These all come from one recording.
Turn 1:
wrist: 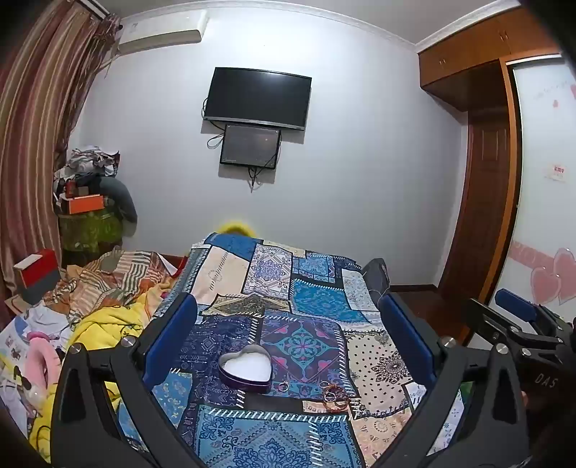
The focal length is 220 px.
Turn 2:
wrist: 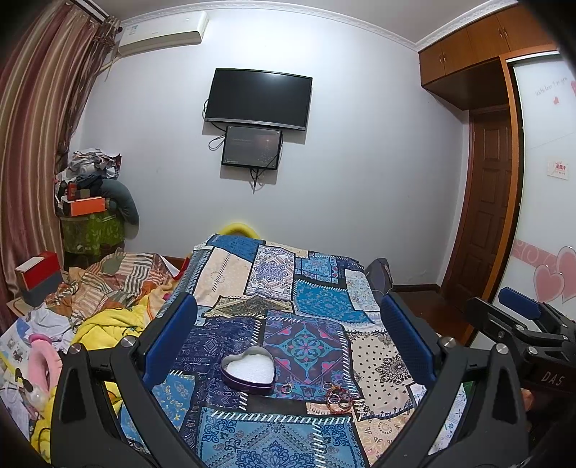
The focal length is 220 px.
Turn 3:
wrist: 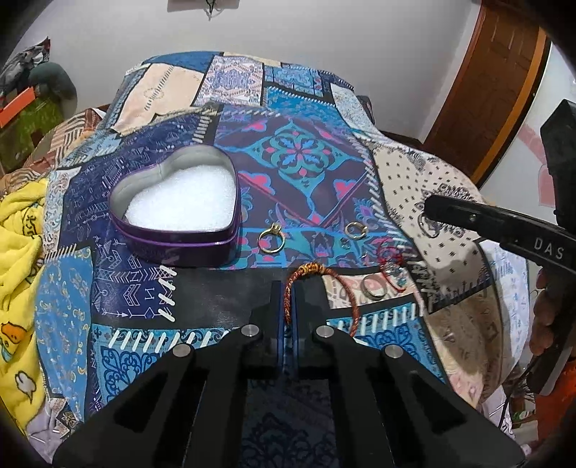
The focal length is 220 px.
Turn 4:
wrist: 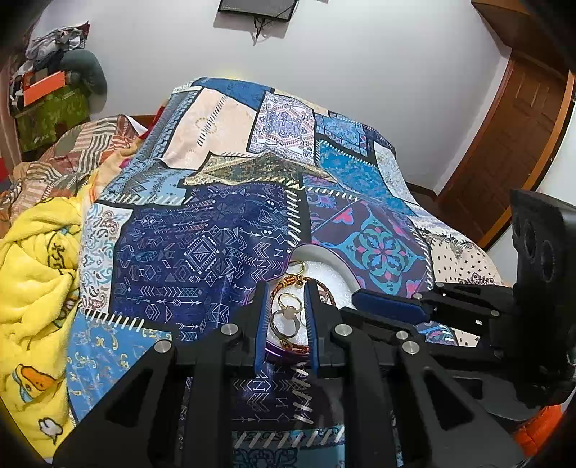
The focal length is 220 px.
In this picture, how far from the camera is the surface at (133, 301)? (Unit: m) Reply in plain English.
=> 0.16 m from the camera.
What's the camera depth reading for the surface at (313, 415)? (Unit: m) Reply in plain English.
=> Estimated at 0.12 m.
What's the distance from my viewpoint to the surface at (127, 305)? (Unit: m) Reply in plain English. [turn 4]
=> Estimated at 0.16 m.
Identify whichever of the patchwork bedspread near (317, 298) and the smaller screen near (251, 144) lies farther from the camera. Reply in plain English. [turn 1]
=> That's the smaller screen.
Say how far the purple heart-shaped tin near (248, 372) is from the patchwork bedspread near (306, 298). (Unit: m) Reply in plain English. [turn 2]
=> I'd say 0.47 m.
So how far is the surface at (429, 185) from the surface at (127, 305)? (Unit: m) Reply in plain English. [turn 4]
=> Around 2.45 m.
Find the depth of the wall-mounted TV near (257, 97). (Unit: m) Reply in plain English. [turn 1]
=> It's roughly 1.35 m from the lens.
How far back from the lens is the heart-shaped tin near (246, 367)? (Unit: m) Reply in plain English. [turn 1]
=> About 0.34 m.
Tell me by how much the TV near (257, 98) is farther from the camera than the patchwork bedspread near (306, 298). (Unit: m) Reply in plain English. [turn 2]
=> About 0.58 m further away.
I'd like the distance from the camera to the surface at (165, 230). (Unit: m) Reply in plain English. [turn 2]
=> The surface at (165, 230) sits about 1.57 m away.
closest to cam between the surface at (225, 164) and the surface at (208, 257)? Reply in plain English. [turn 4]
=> The surface at (208, 257) is nearer the lens.
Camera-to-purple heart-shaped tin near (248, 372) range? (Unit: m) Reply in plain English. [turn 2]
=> It's 0.33 m away.
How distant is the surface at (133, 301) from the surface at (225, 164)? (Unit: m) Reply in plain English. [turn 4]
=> 0.29 m
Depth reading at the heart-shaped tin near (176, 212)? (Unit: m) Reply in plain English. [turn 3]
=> Looks like 0.13 m.
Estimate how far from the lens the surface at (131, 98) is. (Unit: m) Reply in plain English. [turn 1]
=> Estimated at 1.24 m.
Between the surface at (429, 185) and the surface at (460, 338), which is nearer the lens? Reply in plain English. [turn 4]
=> The closer one is the surface at (460, 338).
